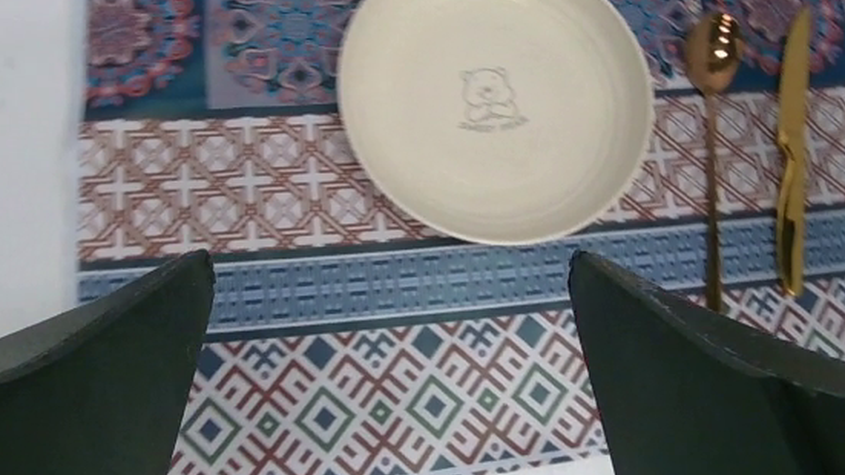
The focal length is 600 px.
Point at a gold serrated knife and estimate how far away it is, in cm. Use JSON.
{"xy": [789, 230], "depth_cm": 39.1}
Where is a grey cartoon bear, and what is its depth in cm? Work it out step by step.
Location: (489, 97)
Edge pixels: (463, 97), (512, 91)
Apparent size = √((512 - 463)² + (97 - 91)²) = 49 px
Real size ≈ 3.3 cm
Depth = focal length × real size / apparent size = 600 × 3.3 / 49 = 40.4 cm
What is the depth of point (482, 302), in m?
0.359
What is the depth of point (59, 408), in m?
0.082
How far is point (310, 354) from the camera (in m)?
0.339
